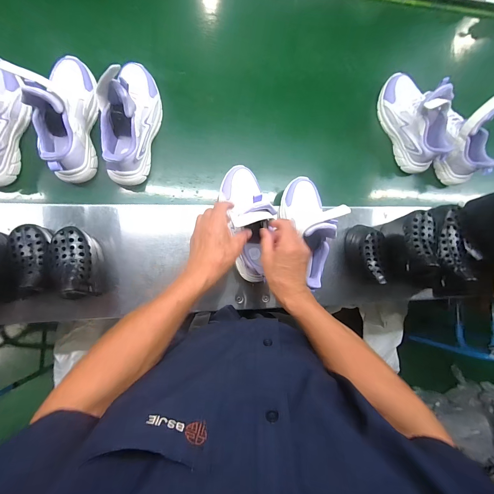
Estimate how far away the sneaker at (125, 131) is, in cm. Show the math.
Edges: (126, 63), (137, 185)
Real size across the view: about 24.2 cm
Size in the image = sqrt((137 - 126)^2 + (185 - 63)^2) = 122 px
Focal length: about 260 px
Depth = focal length * real size / size in the image = 260 * 24.2 / 122 = 51.6 cm
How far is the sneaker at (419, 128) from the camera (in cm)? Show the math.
Edges: (406, 74), (406, 173)
Real size across the view: about 23.3 cm
Size in the image = 173 - 74 = 99 px
Depth = focal length * real size / size in the image = 260 * 23.3 / 99 = 61.2 cm
